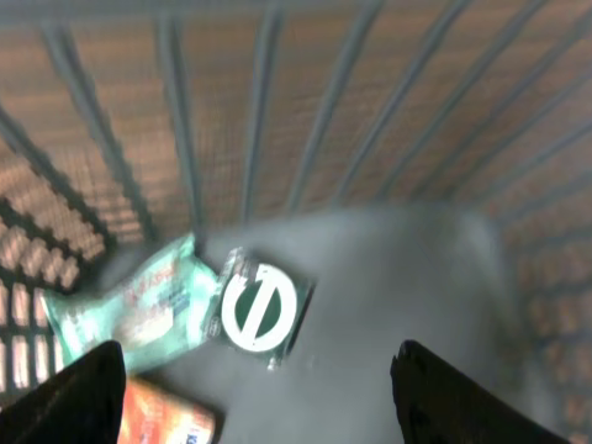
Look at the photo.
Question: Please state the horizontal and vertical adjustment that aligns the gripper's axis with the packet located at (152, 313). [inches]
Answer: Move the gripper 2.8 in left and 4.3 in down.

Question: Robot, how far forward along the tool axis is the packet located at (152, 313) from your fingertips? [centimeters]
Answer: Approximately 15.3 cm.

